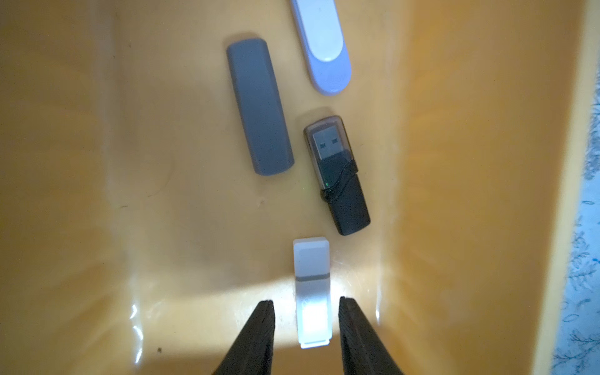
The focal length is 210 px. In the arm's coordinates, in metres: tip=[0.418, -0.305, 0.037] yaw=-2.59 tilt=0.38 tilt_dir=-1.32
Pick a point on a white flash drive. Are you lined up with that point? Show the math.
White flash drive: pixel (311, 269)
Going straight down, the gripper lands at: (299, 288)
Gap right in the picture ≈ 0.006 m
Gap up in the picture ≈ 0.009 m
Picture right, in the arm's axes = (cos(yaw), sin(yaw)) = (cos(-2.59), sin(-2.59)) = (-0.852, -0.524)
Picture up, in the arm's axes = (-sin(yaw), cos(yaw)) = (0.524, -0.852)
Move = gap right × picture right + gap up × picture up = 0.006 × (-0.852, -0.524) + 0.009 × (0.524, -0.852) = (0.000, -0.011) m
Target = tip + move = (0.418, -0.305) + (0.000, -0.011) = (0.418, -0.316) m
Length of the move = √(0.000² + (-0.011)²) = 0.011 m
Lined up (within 0.02 m)? 0.011 < 0.02, so yes
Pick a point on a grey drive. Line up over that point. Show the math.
Grey drive: pixel (258, 107)
Going straight down, the gripper lands at: (299, 288)
Gap right in the picture ≈ -0.018 m
Gap up in the picture ≈ 0.084 m
Picture right, in the arm's axes = (cos(yaw), sin(yaw)) = (cos(-2.59), sin(-2.59)) = (-0.852, -0.524)
Picture up, in the arm's axes = (-sin(yaw), cos(yaw)) = (0.524, -0.852)
Move = gap right × picture right + gap up × picture up = -0.018 × (-0.852, -0.524) + 0.084 × (0.524, -0.852) = (0.059, -0.062) m
Target = tip + move = (0.418, -0.305) + (0.059, -0.062) = (0.477, -0.367) m
Length of the move = √(0.059² + (-0.062)²) = 0.086 m
Lined up already (within 0.02 m)? 0.086 ≥ 0.02, so no
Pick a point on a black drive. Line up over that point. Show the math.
Black drive: pixel (344, 191)
Going straight down, the gripper lands at: (299, 288)
Gap right in the picture ≈ 0.022 m
Gap up in the picture ≈ 0.047 m
Picture right, in the arm's axes = (cos(yaw), sin(yaw)) = (cos(-2.59), sin(-2.59)) = (-0.852, -0.524)
Picture up, in the arm's axes = (-sin(yaw), cos(yaw)) = (0.524, -0.852)
Move = gap right × picture right + gap up × picture up = 0.022 × (-0.852, -0.524) + 0.047 × (0.524, -0.852) = (0.006, -0.052) m
Target = tip + move = (0.418, -0.305) + (0.006, -0.052) = (0.424, -0.357) m
Length of the move = √(0.006² + (-0.052)²) = 0.052 m
Lined up already (within 0.02 m)? 0.052 ≥ 0.02, so no
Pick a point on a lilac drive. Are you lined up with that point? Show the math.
Lilac drive: pixel (324, 49)
Going straight down, the gripper lands at: (299, 288)
Gap right in the picture ≈ 0.012 m
Gap up in the picture ≈ 0.107 m
Picture right, in the arm's axes = (cos(yaw), sin(yaw)) = (cos(-2.59), sin(-2.59)) = (-0.852, -0.524)
Picture up, in the arm's axes = (-sin(yaw), cos(yaw)) = (0.524, -0.852)
Move = gap right × picture right + gap up × picture up = 0.012 × (-0.852, -0.524) + 0.107 × (0.524, -0.852) = (0.046, -0.097) m
Target = tip + move = (0.418, -0.305) + (0.046, -0.097) = (0.464, -0.402) m
Length of the move = √(0.046² + (-0.097)²) = 0.107 m
Lined up (within 0.02 m)? 0.107 ≥ 0.02, so no
